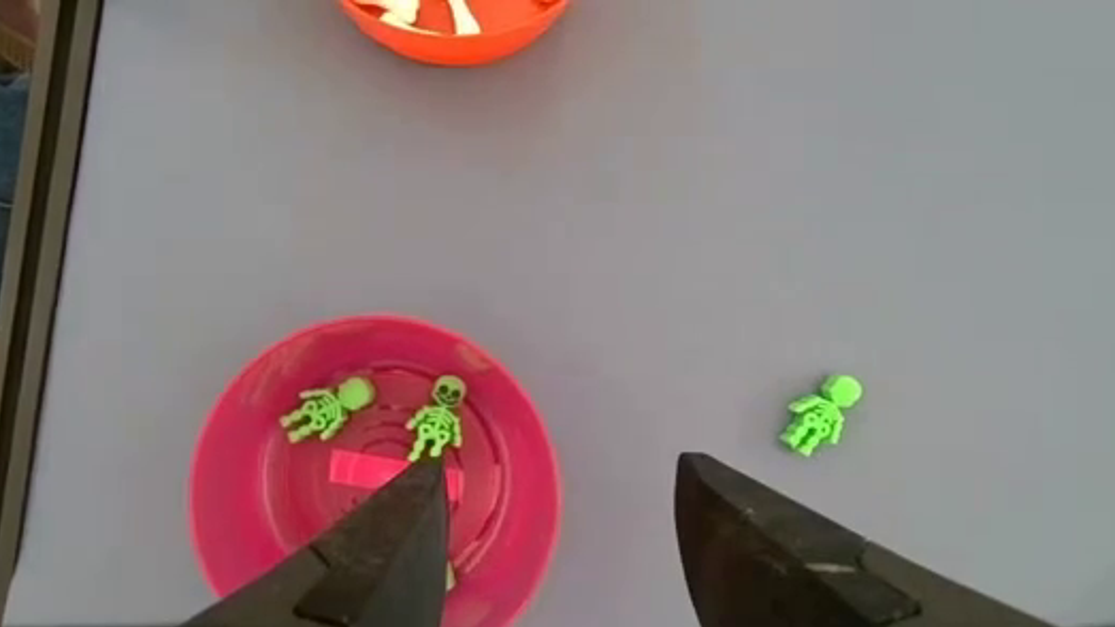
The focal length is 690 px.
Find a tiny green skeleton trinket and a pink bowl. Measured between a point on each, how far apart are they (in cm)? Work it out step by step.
Tiny green skeleton trinket: at (329, 406), depth ≈ 24.8 cm
Pink bowl: at (276, 489), depth ≈ 25.7 cm
Gap in the image plane ≈ 3.8 cm
Depth gap = 25.7 - 24.8 = 0.9 cm
Straight-line distance = √(gap in the image plane² + depth gap²) = √(3.8² + 0.9²) = 3.9 cm
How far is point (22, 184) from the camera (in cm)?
25.3
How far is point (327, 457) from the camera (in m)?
0.26
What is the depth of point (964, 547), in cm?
27.5
